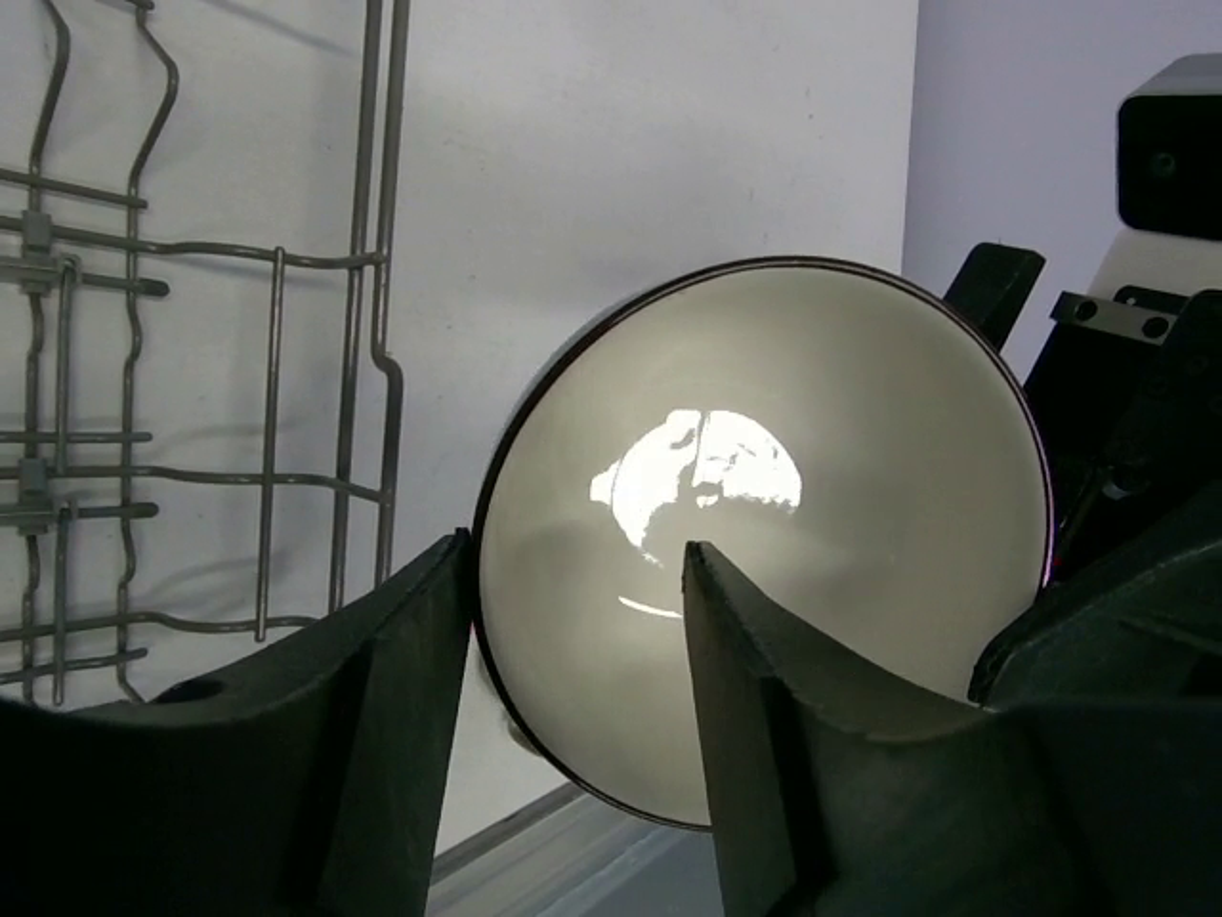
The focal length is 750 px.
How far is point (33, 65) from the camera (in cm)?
25.0
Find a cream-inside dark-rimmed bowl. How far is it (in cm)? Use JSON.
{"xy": [841, 497], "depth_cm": 18.0}
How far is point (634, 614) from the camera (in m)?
0.17
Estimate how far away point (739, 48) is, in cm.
53.1
